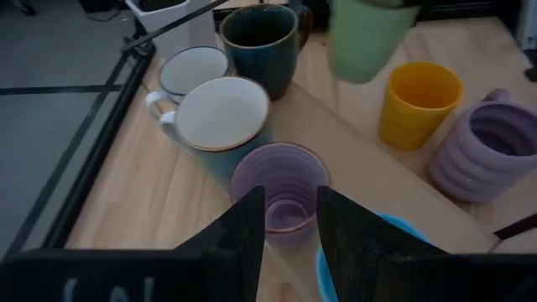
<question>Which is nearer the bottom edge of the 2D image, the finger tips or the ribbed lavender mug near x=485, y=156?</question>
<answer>The finger tips</answer>
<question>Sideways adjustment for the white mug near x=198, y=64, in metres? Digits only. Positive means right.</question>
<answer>-0.100</answer>
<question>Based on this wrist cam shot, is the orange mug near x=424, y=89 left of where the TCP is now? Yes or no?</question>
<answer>No</answer>
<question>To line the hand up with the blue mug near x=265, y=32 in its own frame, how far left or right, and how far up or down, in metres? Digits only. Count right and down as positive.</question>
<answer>-0.018, -0.085</answer>
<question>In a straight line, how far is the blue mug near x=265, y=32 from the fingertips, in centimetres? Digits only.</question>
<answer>32.0</answer>
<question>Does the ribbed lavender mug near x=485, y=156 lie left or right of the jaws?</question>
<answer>right</answer>
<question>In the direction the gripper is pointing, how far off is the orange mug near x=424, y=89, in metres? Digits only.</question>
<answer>0.293</answer>
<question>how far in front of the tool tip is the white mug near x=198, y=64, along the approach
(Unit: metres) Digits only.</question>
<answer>0.257</answer>
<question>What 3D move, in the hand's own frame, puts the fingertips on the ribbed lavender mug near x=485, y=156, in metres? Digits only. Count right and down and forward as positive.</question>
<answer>0.211, 0.042, 0.164</answer>
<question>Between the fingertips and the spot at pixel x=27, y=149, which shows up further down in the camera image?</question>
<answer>The fingertips</answer>
